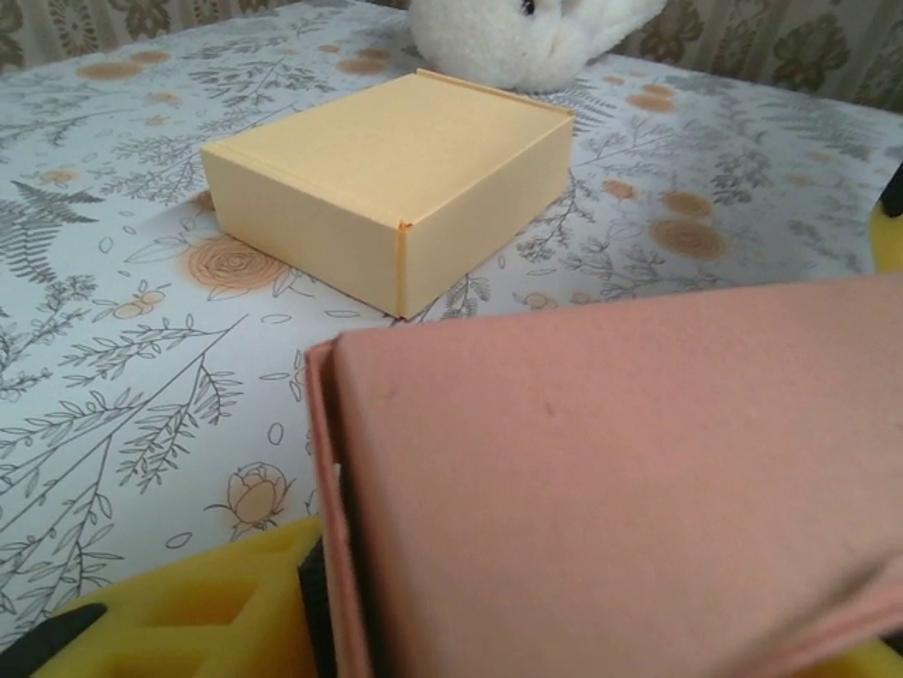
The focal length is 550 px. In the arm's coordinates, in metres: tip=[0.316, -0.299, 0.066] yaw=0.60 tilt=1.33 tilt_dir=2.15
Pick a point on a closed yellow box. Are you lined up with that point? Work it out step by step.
Closed yellow box: pixel (388, 177)
Going straight down, the gripper lands at: (449, 658)
Gap right in the picture ~ -0.028 m
Gap up in the picture ~ 0.156 m
Picture right, in the arm's axes = (cos(yaw), sin(yaw)) = (cos(0.60), sin(0.60)) = (0.825, 0.565)
Picture up, in the arm's axes = (-sin(yaw), cos(yaw)) = (-0.565, 0.825)
Move = gap right * picture right + gap up * picture up = -0.028 * (0.825, 0.565) + 0.156 * (-0.565, 0.825) = (-0.111, 0.113) m
Target = tip + move = (0.316, -0.299) + (-0.111, 0.113) = (0.205, -0.186) m
Distance to move = sqrt((-0.111)**2 + 0.113**2) = 0.158 m
Lined up (within 0.02 m)? 0.158 >= 0.02, so no
